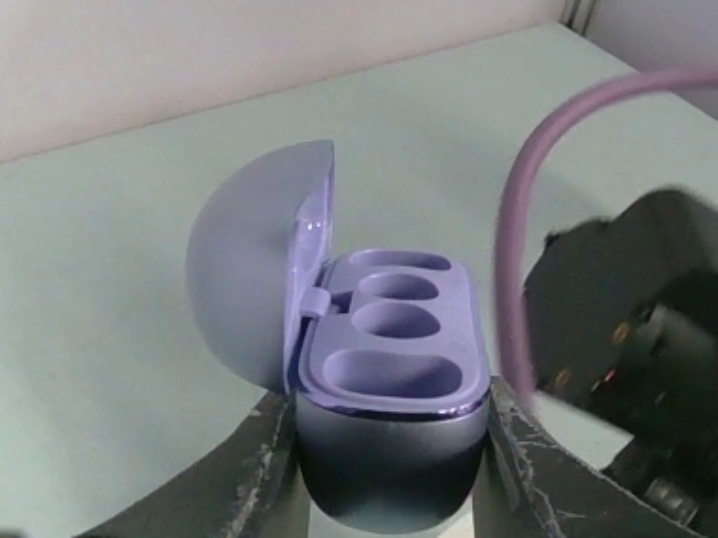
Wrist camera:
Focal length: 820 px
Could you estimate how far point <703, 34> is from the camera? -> 0.903 m
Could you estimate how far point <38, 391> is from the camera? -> 0.485 m
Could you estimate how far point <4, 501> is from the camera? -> 0.431 m
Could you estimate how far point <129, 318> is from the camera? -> 0.537 m
